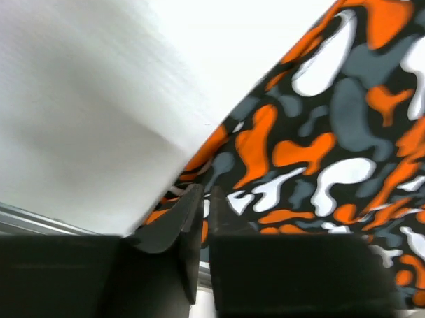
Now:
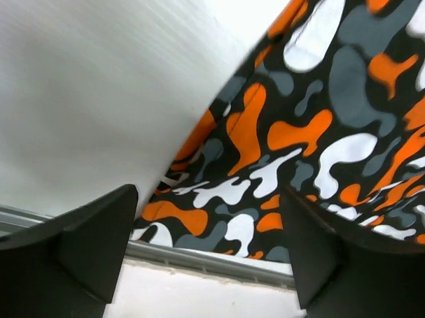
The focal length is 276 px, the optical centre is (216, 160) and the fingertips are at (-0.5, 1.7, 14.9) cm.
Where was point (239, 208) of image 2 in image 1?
[240, 220]
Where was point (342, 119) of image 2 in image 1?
[342, 143]
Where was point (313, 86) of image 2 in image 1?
[318, 110]
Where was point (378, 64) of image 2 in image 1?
[376, 95]
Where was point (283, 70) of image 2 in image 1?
[293, 94]
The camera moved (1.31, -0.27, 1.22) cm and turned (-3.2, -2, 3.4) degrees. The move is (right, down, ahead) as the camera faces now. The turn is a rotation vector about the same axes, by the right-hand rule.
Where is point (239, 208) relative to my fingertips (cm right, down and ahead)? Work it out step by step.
In image 1: (240, 220)
Lens distortion: small
With the camera's turn undone = (240, 220) rotated by (3.2, 2, -3.4) degrees = (252, 202)
Shift in x = 252 − 239 = 13 px
Pixels from centre = 252 − 216 = 36 px
Depth = (focal length × move right − pixels from centre × move ahead) / shift = (276 × 1.31 − 36 × 1.22) / 13 = (361.56 − 43.92) / 13 = 317.64 / 13 = 24.4 cm
Right of the camera = (x − centre x) × depth / focal length = (239 − 216) × 24.4 / 276 = 2.0 cm
Down from the camera = (y − centre y) × depth / focal length = (208 − 160) × 24.4 / 276 = 4.2 cm
Offset = (right, down, depth) − fingertips = (2.0, 4.2, 24.4) − (-0.5, 1.7, 14.9) = (2.5, 2.5, 9.5) cm
Between the fingers? no
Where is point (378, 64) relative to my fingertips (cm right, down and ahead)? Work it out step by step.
In image 1: (376, 95)
Lens distortion: small
With the camera's turn undone = (376, 95) rotated by (3.2, 2, -3.4) degrees = (387, 67)
Shift in x = 387 − 378 = 9 px, too small to triangulate
Estimated depth ≈ 17.6 cm
Right of the camera ≈ 10.5 cm
Down from the camera ≈ -6.2 cm
Offset = (right, down, depth) − fingertips = (10.5, -6.2, 17.6) − (-0.5, 1.7, 14.9) = (11.0, -7.9, 2.7) cm
Between the fingers? no
